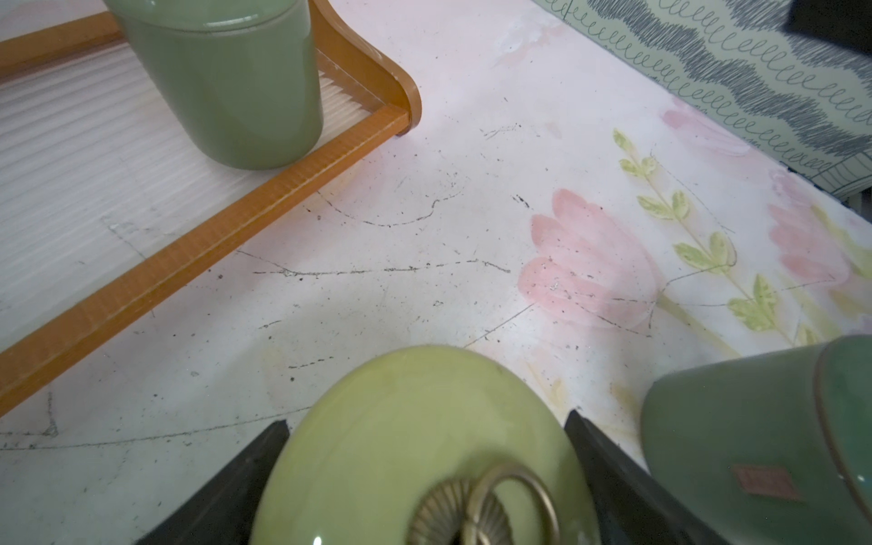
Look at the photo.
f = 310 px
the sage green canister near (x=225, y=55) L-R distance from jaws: 0.080 metres to the left
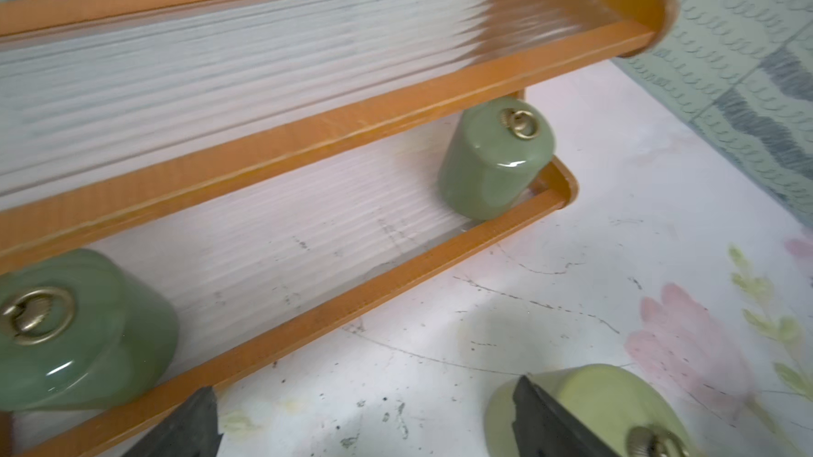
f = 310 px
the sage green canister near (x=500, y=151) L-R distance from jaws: 0.097 metres to the right
